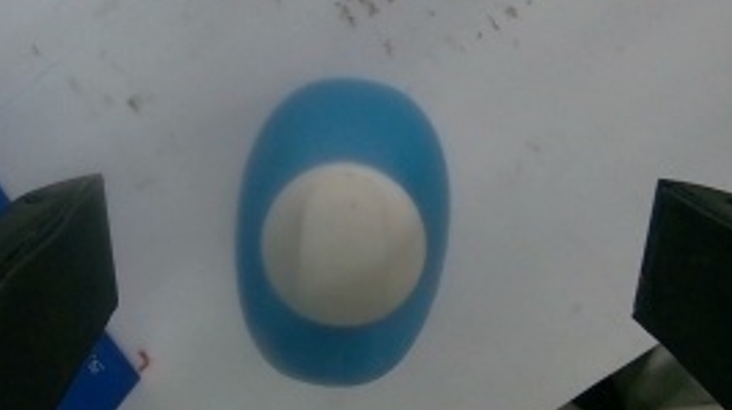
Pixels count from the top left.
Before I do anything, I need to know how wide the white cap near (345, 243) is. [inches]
Roughly 1.3 in

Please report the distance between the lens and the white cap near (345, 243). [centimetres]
Roughly 12.3 cm

